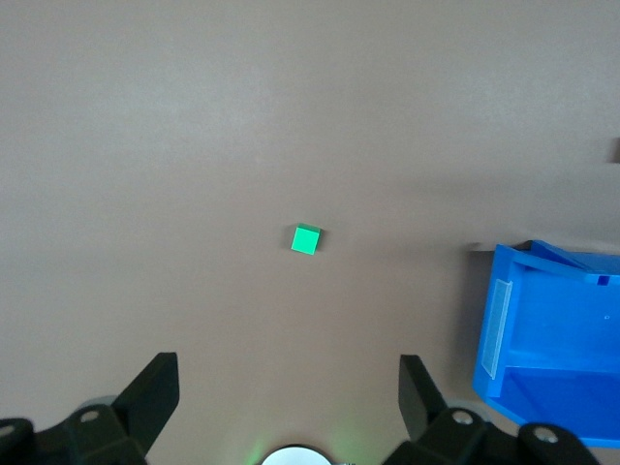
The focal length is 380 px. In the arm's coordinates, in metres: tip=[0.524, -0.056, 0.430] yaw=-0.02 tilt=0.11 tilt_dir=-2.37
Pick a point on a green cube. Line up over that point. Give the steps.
Green cube: pixel (306, 234)
Spot straight below the gripper: (327, 231)
Error right in the image ≈ -0.029 m
Error up in the image ≈ -0.001 m
Image right, in the arm's axes = (cos(yaw), sin(yaw)) = (cos(-0.02), sin(-0.02)) = (1.000, -0.020)
Image up, in the arm's axes = (-sin(yaw), cos(yaw)) = (0.020, 1.000)
Move = error right × image right + error up × image up = -0.029 × (1.000, -0.020) + (-0.001) × (0.020, 1.000) = (-0.029, 0.000) m
New position = tip + move = (0.524, -0.056) + (-0.029, 0.000) = (0.495, -0.056) m
Distance to move = √((-0.029)² + 0.000²) = 0.029 m
Lined up to begin with (within 0.02 m)? 0.029 ≥ 0.02, so no
